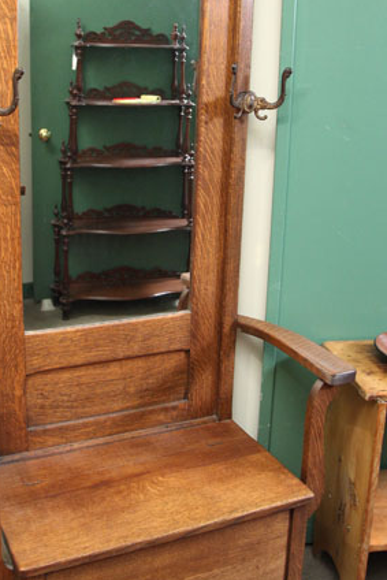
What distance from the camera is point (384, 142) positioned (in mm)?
2185

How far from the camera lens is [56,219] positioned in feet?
6.06

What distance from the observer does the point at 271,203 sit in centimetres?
215

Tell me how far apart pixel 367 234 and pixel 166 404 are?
2.69 ft

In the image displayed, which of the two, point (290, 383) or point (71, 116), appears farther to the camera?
point (290, 383)

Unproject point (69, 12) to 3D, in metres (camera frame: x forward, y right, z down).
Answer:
(1.72, -0.32, -0.71)

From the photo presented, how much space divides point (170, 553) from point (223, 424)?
51cm

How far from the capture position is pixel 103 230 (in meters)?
1.89

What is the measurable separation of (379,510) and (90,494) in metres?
0.95

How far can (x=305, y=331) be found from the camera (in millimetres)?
2294

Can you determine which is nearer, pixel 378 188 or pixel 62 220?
pixel 62 220

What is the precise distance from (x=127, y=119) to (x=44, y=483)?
966 mm

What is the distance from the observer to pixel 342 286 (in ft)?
7.49

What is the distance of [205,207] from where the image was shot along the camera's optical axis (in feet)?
6.60

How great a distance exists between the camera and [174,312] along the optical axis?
2059 mm

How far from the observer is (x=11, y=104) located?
1667 millimetres

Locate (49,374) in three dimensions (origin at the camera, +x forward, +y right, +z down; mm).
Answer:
(1930, -394, 228)

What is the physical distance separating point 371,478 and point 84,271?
0.97 meters

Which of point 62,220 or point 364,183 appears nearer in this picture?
point 62,220

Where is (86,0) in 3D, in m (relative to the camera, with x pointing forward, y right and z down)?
(1.72, -0.27, -0.74)

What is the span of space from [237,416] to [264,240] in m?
0.58
